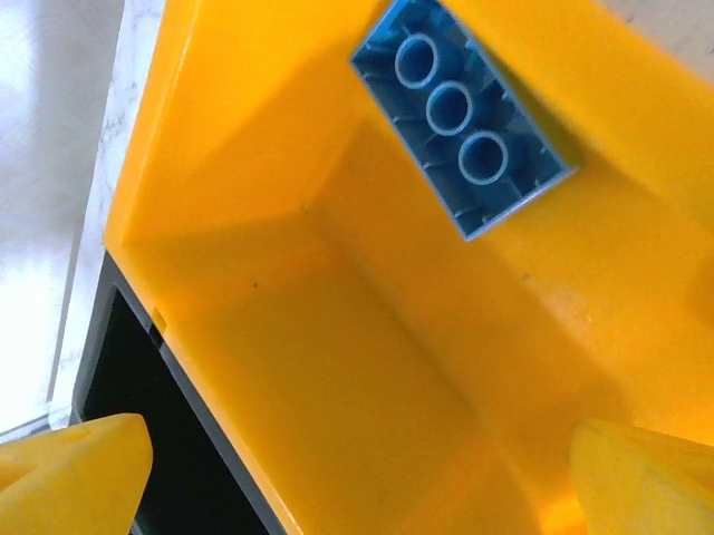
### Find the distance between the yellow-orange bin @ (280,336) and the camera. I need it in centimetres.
13 cm

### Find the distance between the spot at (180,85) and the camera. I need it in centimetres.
10 cm

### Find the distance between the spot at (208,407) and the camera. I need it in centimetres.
12 cm

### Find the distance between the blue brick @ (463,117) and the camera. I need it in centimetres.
12 cm

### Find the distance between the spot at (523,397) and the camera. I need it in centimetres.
14 cm

